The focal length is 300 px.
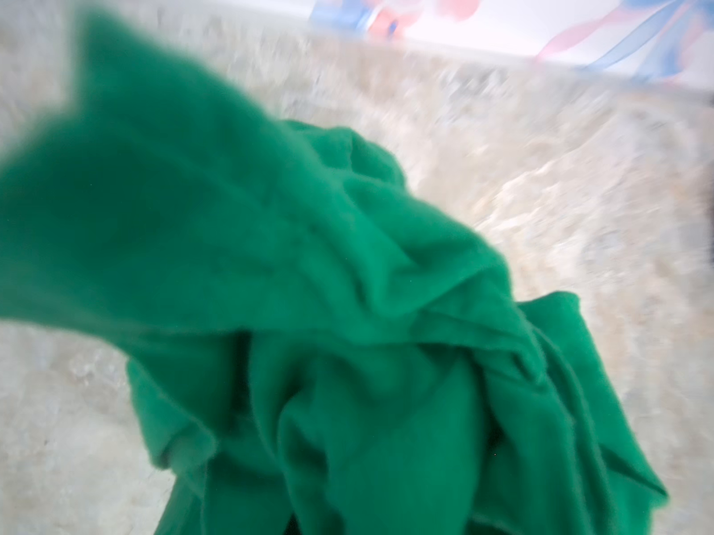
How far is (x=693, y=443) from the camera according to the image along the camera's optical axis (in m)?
0.266

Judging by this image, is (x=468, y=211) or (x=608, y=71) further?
(x=608, y=71)

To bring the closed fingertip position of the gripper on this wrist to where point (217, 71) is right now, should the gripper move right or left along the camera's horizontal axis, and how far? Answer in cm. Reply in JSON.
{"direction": "left", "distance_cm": 10.6}

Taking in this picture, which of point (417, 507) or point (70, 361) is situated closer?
point (417, 507)

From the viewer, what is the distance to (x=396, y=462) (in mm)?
65

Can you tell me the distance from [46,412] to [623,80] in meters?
0.564

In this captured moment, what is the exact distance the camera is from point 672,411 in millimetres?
267

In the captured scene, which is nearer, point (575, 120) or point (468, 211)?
point (468, 211)

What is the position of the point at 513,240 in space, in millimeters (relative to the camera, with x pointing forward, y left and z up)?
(258, -138, 22)

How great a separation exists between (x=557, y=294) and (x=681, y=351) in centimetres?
30.8

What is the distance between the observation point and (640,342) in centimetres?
27.0

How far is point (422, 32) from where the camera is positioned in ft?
0.919

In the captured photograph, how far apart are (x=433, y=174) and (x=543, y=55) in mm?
196

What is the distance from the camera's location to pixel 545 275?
26.0cm

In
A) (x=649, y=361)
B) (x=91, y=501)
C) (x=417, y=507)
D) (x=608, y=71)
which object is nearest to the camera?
(x=417, y=507)

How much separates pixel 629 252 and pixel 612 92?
0.161 meters

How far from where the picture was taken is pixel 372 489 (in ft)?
0.208

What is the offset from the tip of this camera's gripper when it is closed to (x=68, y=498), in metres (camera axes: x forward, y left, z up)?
(0.082, 0.167, -0.071)

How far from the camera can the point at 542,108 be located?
0.940 feet

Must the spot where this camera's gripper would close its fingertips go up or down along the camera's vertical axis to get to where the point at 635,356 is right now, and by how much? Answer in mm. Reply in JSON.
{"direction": "down", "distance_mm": 25}

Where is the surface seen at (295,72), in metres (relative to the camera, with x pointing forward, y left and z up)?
(0.241, 0.048, 0.144)

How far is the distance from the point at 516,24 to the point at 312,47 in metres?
0.194

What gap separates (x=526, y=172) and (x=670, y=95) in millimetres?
229

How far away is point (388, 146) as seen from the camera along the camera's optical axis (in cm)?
24.8

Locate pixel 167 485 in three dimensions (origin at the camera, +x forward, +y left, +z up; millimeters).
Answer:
(185, 115, -124)

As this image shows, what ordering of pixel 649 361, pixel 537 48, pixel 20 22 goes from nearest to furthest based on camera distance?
1. pixel 20 22
2. pixel 649 361
3. pixel 537 48

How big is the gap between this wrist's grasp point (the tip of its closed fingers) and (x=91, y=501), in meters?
0.192
